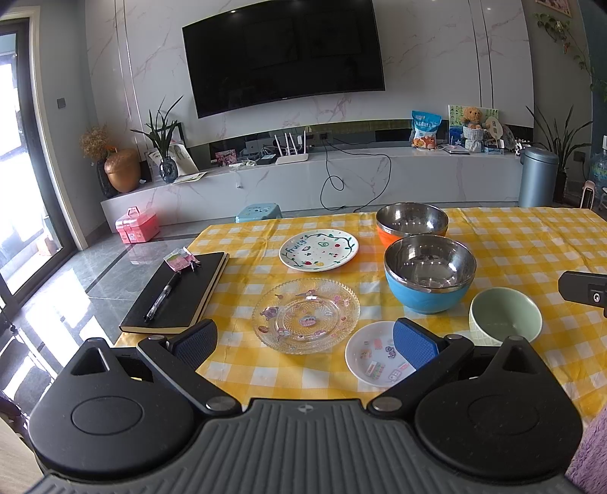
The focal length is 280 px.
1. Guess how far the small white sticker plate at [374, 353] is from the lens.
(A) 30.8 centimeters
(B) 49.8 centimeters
(A)
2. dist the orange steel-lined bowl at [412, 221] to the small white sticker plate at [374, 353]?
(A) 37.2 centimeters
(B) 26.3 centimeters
(B)
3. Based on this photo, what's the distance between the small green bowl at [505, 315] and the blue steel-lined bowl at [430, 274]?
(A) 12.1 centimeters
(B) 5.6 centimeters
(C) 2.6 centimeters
(A)
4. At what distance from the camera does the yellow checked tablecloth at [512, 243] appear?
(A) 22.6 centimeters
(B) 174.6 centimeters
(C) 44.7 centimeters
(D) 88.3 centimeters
(C)
